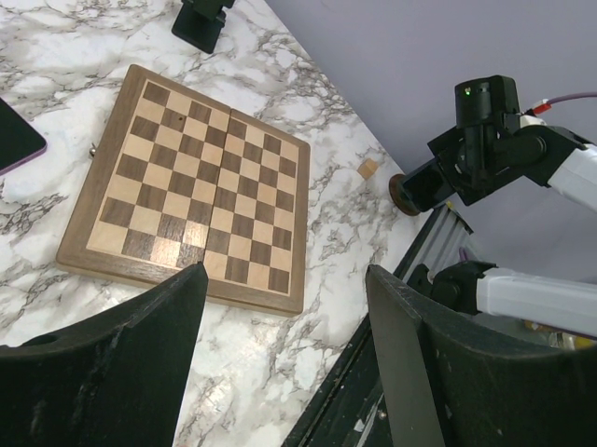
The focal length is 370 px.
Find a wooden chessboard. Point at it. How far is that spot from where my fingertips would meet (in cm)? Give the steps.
Where the fingertips would meet: at (285, 274), depth ≈ 14.9 cm
Wooden chessboard: at (193, 182), depth ≈ 46.6 cm
Ahead = object depth − fingertip depth = 46.6 − 14.9 = 31.7 cm
Right of the fingertips ≈ -13.1 cm
Down from the fingertips ≈ -7.7 cm
Total distance = √(ahead² + right² + down²) = √(31.7² + (-13.1)² + (-7.7)²) = 35.2 cm
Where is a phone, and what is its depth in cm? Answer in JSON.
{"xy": [21, 143], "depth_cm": 38.9}
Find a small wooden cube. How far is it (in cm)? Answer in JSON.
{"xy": [367, 168], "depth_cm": 68.5}
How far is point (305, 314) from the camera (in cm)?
51.3
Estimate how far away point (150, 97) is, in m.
0.480
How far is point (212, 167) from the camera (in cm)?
49.1
